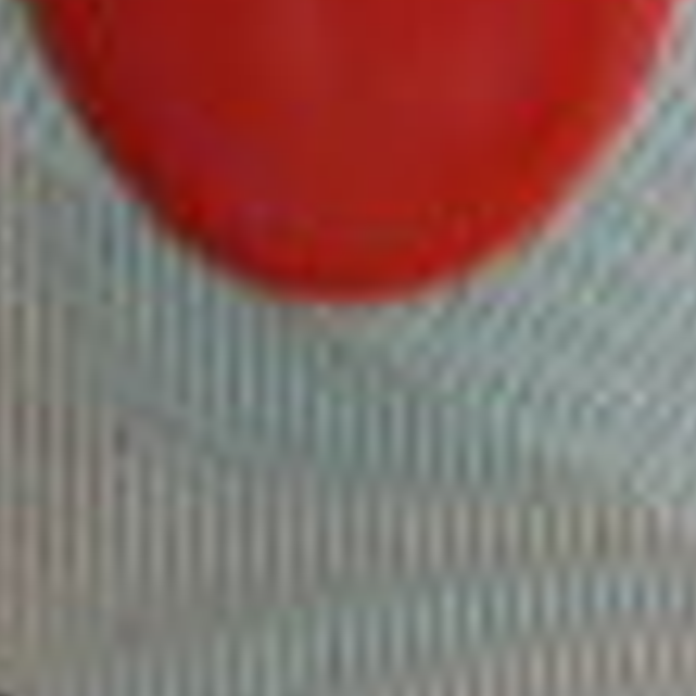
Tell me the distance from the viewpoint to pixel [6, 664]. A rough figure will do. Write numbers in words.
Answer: Fifteen centimetres
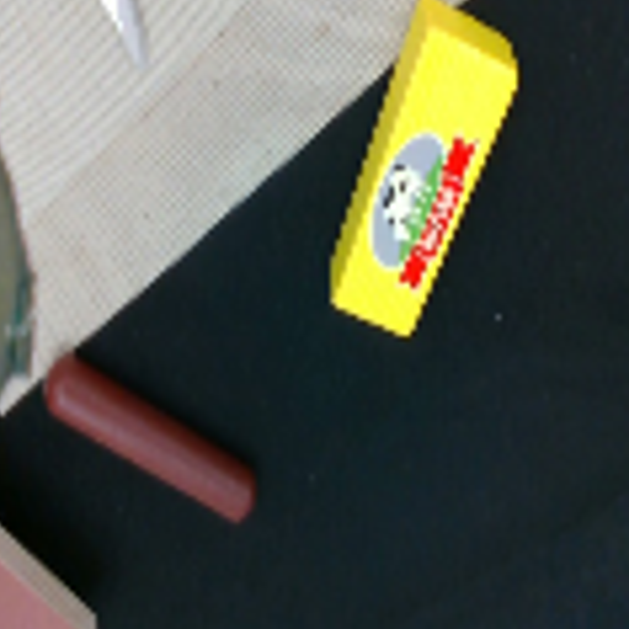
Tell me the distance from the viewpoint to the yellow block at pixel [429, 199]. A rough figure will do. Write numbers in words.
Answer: Twenty-four centimetres
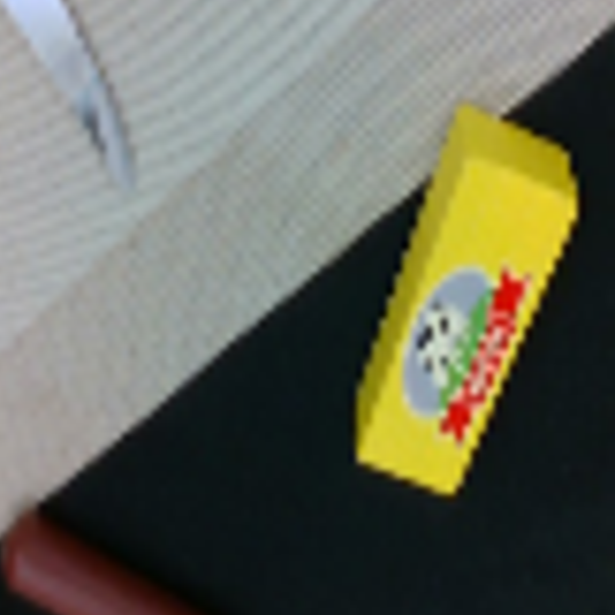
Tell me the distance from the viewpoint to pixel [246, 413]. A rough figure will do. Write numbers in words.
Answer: Thirty-one centimetres
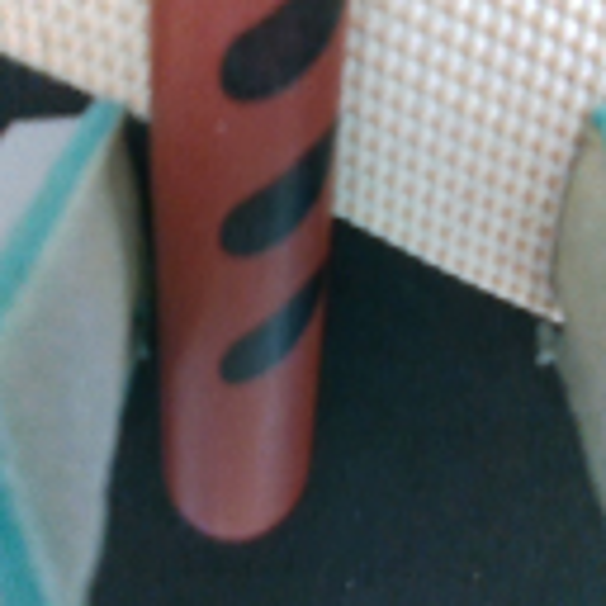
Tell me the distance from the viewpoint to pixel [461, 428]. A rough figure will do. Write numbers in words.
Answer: Seven centimetres
